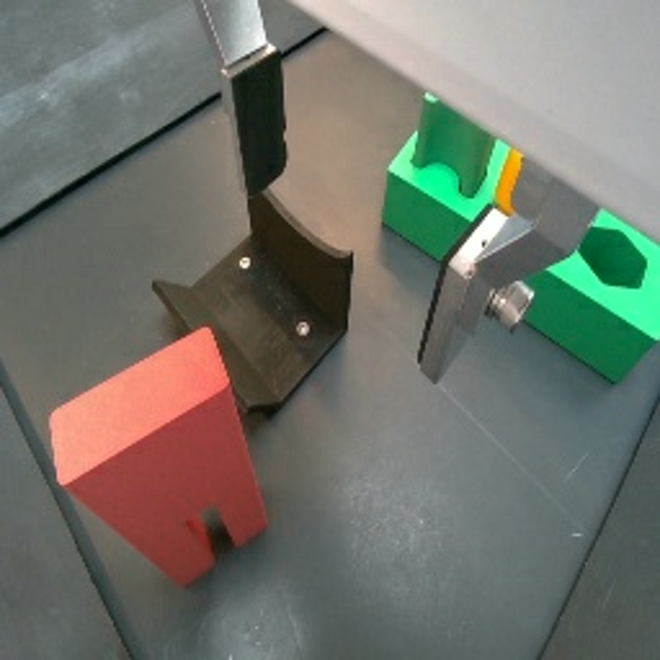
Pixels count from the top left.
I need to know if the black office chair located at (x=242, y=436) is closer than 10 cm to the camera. This photo doesn't show any black office chair.
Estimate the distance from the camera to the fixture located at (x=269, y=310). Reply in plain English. 34.6 cm from the camera.
